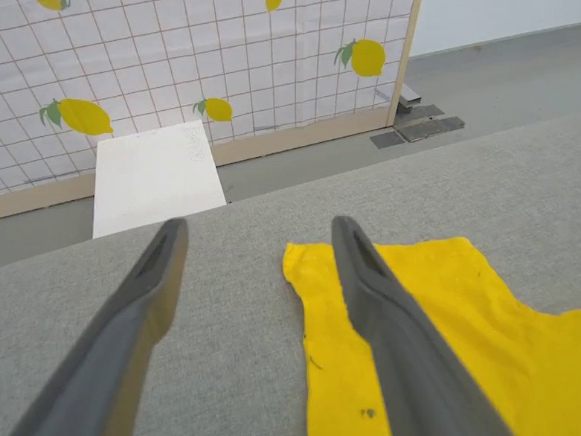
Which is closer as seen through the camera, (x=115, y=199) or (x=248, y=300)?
(x=248, y=300)

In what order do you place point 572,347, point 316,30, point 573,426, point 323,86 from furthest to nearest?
point 323,86 > point 316,30 > point 572,347 > point 573,426

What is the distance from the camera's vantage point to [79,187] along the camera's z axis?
2.524 feet

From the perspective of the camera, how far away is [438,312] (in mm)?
233

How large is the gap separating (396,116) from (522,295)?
2.706 feet

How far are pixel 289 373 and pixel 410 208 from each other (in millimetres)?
162

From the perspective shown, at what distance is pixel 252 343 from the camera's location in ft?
0.742

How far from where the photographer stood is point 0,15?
48.9 cm

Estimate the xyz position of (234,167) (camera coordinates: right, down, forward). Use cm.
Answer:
(-13.7, -12.6, 88.3)

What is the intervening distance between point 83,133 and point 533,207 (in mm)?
726

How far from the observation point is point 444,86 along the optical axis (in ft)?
3.615

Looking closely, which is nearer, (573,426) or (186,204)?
(573,426)

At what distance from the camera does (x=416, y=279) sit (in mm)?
247

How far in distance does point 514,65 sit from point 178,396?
4.429 ft

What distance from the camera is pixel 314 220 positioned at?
0.299 m

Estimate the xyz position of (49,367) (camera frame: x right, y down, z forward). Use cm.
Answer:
(-15.4, 9.6, 21.8)

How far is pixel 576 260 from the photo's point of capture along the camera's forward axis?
0.263 metres

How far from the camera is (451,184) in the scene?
323 millimetres

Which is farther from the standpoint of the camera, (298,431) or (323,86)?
(323,86)

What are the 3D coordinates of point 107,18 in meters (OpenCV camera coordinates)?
(-0.300, -0.329, 0.553)

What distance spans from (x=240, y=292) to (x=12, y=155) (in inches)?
26.85

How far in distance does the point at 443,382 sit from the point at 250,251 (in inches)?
8.49

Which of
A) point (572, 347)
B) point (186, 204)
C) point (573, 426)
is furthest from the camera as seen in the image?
point (186, 204)
